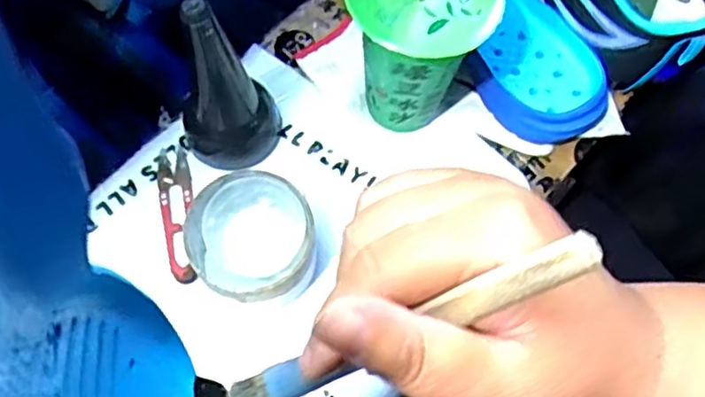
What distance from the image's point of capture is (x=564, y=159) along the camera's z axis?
1.690 ft

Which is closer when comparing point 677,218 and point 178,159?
point 178,159

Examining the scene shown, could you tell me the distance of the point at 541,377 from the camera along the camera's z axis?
19.5 centimetres

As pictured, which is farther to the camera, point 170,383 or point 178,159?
point 178,159

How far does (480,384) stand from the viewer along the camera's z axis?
0.19 meters

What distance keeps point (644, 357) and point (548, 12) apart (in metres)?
0.37

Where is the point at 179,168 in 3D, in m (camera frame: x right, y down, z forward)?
(-0.127, -0.022, 0.494)

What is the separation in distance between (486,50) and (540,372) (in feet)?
1.20

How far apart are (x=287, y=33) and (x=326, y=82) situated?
6.1 centimetres

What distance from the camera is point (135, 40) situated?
0.60 meters

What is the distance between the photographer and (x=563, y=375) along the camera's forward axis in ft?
0.65

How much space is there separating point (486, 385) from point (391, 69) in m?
0.27

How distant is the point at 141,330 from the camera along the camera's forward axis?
231 millimetres

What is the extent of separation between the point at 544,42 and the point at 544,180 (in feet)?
0.35

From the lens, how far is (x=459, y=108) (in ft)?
1.71

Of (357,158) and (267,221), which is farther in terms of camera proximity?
(357,158)

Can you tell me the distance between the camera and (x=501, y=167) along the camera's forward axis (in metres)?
0.51

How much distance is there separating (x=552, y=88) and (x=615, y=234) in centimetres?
14.2

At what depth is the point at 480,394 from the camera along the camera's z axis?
0.626ft

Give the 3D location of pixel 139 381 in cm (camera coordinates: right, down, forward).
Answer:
(-7.2, 6.2, 22.8)

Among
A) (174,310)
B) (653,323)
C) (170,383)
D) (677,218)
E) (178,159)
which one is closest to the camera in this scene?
(653,323)

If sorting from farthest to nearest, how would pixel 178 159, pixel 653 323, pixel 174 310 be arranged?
pixel 178 159
pixel 174 310
pixel 653 323

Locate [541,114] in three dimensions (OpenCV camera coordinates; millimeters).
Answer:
(138, -61, 495)
